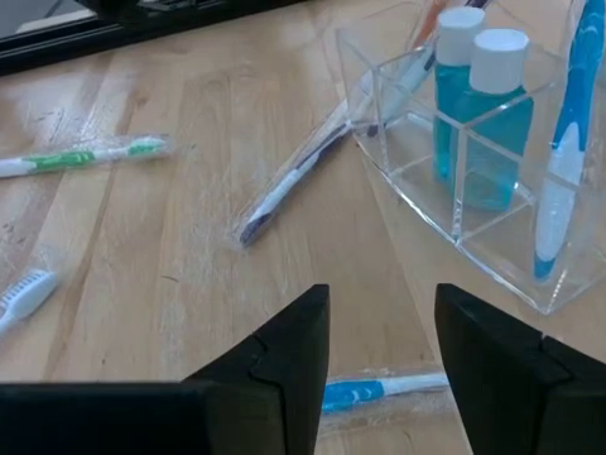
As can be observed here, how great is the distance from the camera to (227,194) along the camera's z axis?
0.29 m

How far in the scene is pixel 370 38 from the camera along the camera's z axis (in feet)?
1.31

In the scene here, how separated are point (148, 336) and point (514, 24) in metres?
0.40

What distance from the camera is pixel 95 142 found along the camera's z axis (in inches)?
14.69

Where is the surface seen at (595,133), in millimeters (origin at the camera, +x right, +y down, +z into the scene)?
(192, -62, 249)

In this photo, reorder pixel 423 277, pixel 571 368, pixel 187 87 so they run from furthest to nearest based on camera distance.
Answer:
pixel 187 87, pixel 423 277, pixel 571 368

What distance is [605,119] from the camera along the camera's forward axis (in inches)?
10.01

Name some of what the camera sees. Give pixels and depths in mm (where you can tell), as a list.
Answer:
- clear container (530, 177)
- upright blue-and-white toothbrush (564, 151): 167 mm
- wrapped toothbrush (303, 171): 277 mm

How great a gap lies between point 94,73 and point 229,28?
0.524 ft

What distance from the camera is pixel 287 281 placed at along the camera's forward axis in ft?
0.75

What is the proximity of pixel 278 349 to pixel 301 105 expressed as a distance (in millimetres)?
302

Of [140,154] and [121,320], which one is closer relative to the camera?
[121,320]

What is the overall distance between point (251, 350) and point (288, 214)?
0.20 meters

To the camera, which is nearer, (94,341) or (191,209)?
(94,341)

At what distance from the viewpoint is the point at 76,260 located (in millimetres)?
278

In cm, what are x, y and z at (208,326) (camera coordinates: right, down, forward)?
(-4.9, 5.2, 22.0)

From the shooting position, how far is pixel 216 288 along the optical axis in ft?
0.77

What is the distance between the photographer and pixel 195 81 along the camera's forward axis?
1.359 feet
